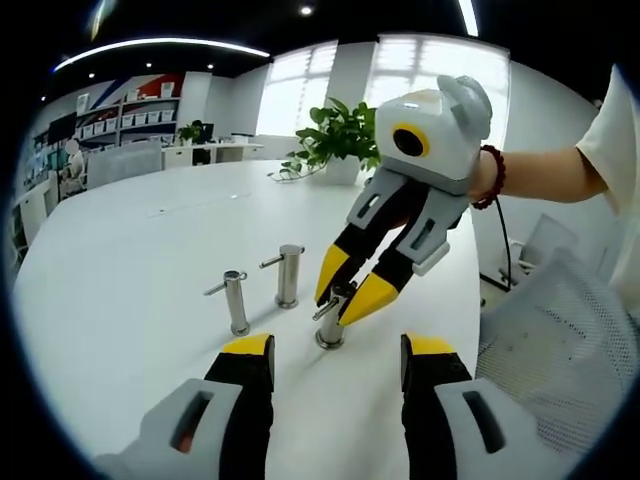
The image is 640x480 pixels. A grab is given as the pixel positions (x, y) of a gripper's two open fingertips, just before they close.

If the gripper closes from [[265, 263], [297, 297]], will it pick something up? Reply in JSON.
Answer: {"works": true}

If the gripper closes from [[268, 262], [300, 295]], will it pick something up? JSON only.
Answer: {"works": true}

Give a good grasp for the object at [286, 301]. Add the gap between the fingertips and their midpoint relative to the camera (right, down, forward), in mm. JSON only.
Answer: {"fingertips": [[266, 274], [309, 281]], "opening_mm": 43, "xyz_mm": [-46, 33, 200]}

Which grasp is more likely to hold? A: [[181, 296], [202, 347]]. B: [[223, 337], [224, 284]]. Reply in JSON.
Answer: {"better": "B", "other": "misses"}

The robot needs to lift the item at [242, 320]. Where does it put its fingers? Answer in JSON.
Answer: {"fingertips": [[218, 293], [258, 311]]}

